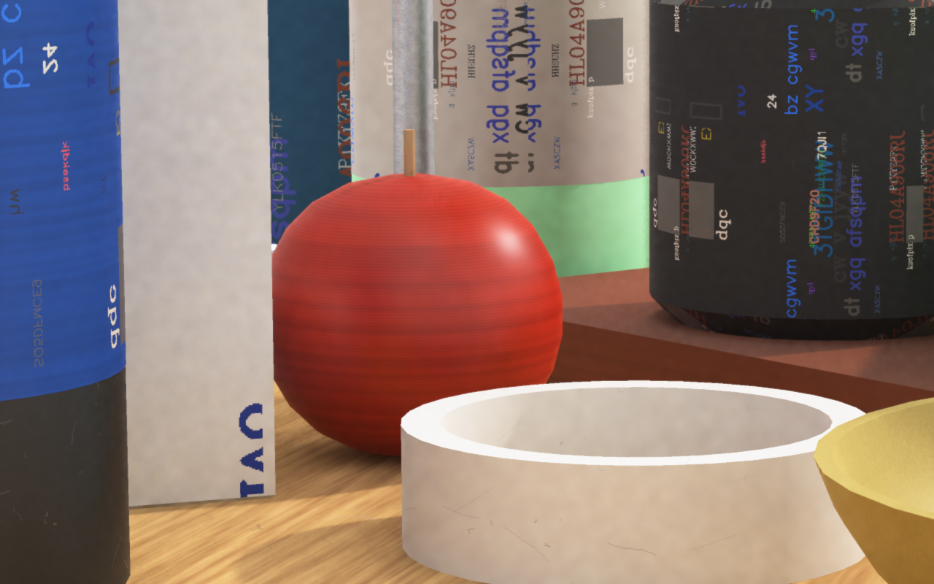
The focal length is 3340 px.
From where this photo was taken, how far away is the point at (94, 575)?

0.605 meters

What's the camera depth reading for the point at (821, 73)?

0.776 meters

Which is more close to camera, the point at (271, 21) or the point at (127, 36)?

the point at (127, 36)

distance from camera to the point at (901, 412)?

0.573 meters

please estimate depth for the point at (323, 244)

0.718 meters

What is the direct line distance between the point at (901, 412) and the point at (821, 73)?

0.215 meters

what depth is the point at (292, 212) at

1.036 meters

Compute the norm of the vector from the point at (292, 212) to the point at (271, 21).

0.059 meters

